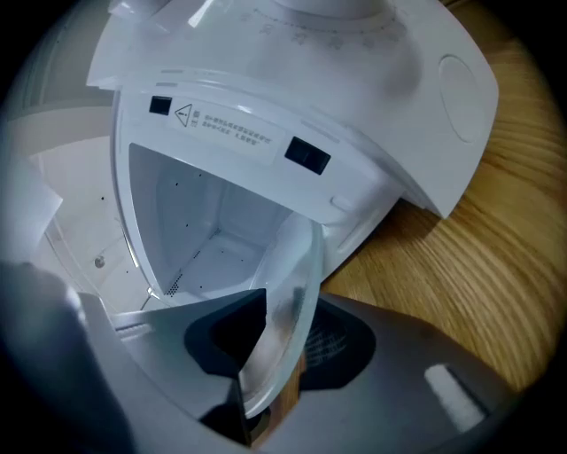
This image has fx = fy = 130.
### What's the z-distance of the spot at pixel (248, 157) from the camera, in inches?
2.6in.

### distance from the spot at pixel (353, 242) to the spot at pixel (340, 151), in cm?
5.9cm.

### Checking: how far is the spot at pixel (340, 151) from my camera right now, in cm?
5.8cm.

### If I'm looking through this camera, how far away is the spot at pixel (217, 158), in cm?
6.7cm.

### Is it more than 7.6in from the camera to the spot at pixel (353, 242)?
No.

